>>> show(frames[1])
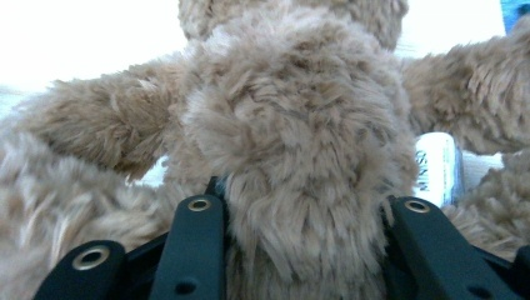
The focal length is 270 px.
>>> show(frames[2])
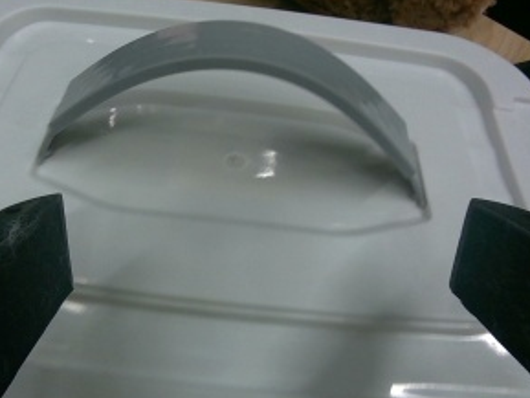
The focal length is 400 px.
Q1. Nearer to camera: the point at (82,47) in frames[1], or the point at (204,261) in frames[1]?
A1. the point at (204,261) in frames[1]

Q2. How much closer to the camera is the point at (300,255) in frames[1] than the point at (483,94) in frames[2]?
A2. 10.9 cm

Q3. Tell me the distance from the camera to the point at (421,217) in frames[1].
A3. 7.0 cm

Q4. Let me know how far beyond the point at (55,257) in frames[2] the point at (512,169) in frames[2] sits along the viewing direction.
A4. 8.3 cm

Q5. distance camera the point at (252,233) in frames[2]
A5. 13.8 cm

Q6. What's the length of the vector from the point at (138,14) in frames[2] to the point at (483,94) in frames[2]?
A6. 15.5 cm

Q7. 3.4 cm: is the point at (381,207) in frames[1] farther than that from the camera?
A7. yes

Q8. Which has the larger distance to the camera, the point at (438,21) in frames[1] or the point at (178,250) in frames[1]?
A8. the point at (438,21) in frames[1]

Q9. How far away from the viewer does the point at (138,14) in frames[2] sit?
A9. 17.4 cm

